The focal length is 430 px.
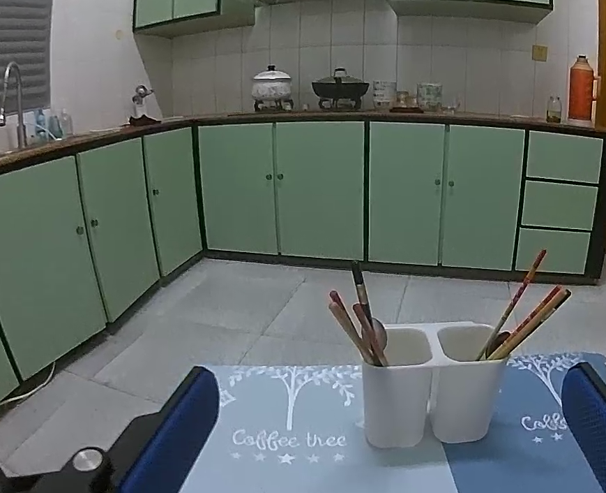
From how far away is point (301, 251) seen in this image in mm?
2252

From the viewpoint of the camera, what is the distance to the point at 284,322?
173.1 cm

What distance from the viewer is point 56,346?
1.395 meters

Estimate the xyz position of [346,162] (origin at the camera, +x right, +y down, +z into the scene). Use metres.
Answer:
(0.200, -0.400, 2.007)

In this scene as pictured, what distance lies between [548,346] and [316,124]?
1420mm

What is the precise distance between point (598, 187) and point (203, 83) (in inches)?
96.59

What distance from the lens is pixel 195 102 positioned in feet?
9.053

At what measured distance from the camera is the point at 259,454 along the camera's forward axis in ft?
1.440

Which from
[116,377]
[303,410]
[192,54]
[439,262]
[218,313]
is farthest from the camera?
[192,54]

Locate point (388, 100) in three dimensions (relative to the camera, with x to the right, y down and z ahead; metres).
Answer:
(0.396, -0.708, 1.956)

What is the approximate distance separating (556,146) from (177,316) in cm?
185.0

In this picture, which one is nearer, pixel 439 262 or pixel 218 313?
pixel 218 313

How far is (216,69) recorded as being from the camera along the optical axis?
2637 millimetres

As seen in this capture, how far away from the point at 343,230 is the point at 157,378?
1.161 metres

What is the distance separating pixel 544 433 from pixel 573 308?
151.8 centimetres

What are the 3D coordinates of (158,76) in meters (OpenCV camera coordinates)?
(-1.014, -1.115, 2.616)

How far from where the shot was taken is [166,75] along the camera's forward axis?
268.6cm

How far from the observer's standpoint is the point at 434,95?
1.859 meters

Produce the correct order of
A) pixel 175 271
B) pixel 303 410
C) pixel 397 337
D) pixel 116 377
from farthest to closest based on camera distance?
1. pixel 175 271
2. pixel 116 377
3. pixel 303 410
4. pixel 397 337

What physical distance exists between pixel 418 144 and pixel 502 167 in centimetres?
39.9

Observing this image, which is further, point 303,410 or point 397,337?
point 303,410

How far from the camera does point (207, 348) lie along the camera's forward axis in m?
1.574

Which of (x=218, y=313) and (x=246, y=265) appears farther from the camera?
(x=246, y=265)
